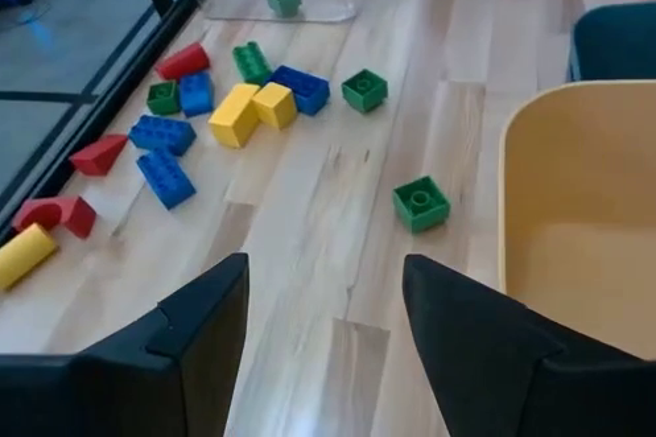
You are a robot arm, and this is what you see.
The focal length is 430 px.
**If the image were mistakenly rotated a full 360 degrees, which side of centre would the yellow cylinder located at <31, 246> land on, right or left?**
Left.

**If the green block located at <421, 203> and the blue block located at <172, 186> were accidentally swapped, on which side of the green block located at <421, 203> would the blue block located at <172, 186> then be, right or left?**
Right.

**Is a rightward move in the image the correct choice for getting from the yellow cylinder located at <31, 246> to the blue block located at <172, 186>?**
Yes.

